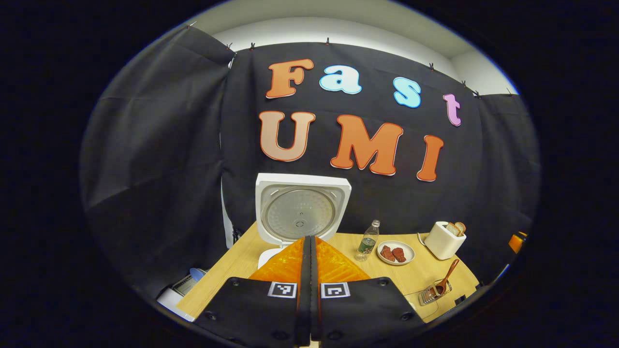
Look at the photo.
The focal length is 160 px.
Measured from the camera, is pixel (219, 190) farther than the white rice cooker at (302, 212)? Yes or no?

Yes.

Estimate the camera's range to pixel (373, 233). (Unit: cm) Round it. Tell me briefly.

Its depth is about 51 cm.

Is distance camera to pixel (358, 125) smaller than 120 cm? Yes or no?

Yes.

